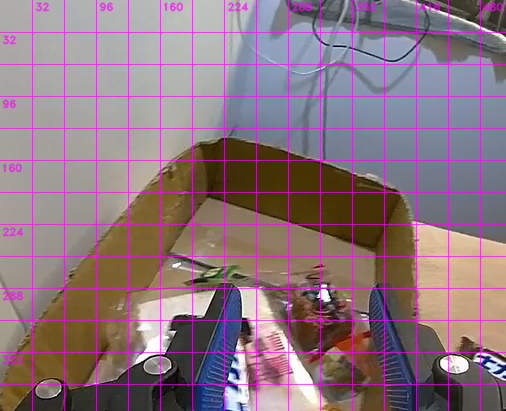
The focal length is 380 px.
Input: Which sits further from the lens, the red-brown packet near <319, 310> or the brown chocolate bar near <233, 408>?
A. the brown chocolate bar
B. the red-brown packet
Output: B. the red-brown packet
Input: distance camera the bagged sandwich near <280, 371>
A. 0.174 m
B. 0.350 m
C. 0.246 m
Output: A. 0.174 m
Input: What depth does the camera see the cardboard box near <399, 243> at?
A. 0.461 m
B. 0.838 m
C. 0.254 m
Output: C. 0.254 m
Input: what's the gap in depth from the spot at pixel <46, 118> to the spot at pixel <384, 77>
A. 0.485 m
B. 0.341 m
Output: A. 0.485 m
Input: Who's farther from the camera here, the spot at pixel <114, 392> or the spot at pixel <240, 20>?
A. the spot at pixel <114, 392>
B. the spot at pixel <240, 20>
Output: B. the spot at pixel <240, 20>
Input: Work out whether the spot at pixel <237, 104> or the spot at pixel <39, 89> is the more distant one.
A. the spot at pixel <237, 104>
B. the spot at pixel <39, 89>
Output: A. the spot at pixel <237, 104>
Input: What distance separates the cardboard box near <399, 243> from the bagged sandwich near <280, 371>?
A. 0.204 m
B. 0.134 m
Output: B. 0.134 m
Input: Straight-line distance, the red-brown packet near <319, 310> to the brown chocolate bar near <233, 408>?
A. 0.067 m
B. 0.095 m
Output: B. 0.095 m
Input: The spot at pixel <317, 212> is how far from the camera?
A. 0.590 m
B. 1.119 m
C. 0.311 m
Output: C. 0.311 m
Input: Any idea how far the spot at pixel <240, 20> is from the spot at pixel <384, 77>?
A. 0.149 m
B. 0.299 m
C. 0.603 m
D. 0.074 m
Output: B. 0.299 m
